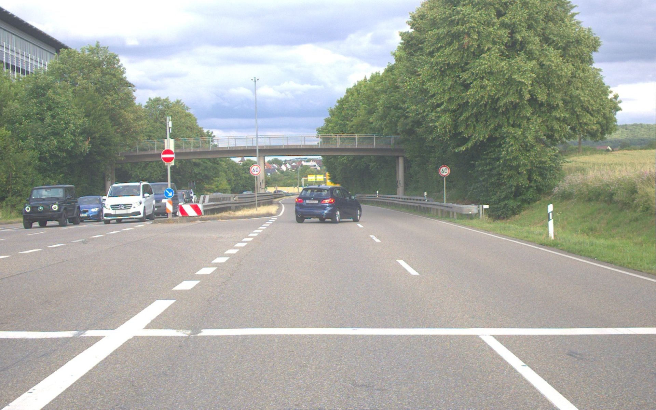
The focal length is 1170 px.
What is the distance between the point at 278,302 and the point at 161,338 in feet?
11.5

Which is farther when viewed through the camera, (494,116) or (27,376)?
(494,116)

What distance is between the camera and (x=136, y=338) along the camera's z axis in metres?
11.6

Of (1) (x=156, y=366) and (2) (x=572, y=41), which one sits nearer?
(1) (x=156, y=366)

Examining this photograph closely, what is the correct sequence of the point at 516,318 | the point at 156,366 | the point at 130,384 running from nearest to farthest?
1. the point at 130,384
2. the point at 156,366
3. the point at 516,318

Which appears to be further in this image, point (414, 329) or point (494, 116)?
point (494, 116)

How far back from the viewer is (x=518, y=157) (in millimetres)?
53190

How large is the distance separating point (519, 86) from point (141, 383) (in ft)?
148

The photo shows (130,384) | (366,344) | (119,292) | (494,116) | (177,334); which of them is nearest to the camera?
(130,384)

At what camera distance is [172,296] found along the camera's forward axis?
52.9 ft

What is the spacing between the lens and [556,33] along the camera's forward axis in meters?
57.5

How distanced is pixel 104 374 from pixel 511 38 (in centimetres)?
4597

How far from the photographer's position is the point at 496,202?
58.9m

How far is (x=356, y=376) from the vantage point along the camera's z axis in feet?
30.1

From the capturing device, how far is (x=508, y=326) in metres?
12.6

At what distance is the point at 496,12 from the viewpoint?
54195 millimetres

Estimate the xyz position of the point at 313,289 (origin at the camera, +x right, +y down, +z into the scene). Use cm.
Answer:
(-18, 128, 1703)

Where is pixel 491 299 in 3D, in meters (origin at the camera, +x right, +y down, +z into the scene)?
(2.21, 1.31, 15.64)

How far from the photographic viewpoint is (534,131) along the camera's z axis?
5318 centimetres

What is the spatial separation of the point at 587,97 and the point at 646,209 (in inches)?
653

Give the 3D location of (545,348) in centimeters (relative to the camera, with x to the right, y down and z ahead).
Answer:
(204, 136, 1087)

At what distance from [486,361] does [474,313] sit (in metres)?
3.80

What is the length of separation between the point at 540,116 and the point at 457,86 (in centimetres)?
400
